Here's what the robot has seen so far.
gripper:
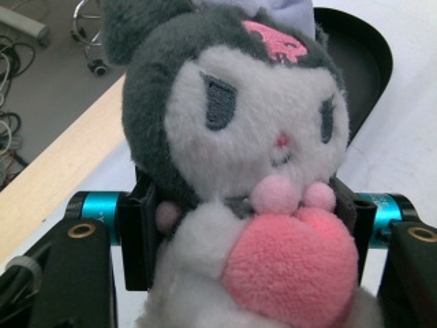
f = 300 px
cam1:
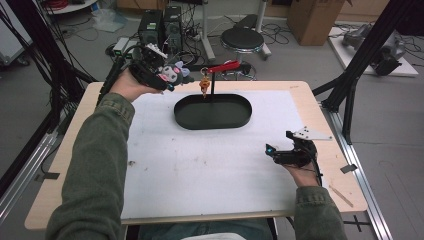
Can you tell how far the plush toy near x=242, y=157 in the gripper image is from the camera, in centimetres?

~7.3 cm

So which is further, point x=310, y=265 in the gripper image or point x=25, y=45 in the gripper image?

Point x=25, y=45 in the gripper image

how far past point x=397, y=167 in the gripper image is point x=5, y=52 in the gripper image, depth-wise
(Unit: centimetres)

~93.1 cm

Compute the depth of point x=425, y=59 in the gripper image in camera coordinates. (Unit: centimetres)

~36.1 cm

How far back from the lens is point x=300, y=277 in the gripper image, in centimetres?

~6.1 cm

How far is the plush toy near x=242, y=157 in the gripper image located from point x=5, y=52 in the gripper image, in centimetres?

~158.0 cm

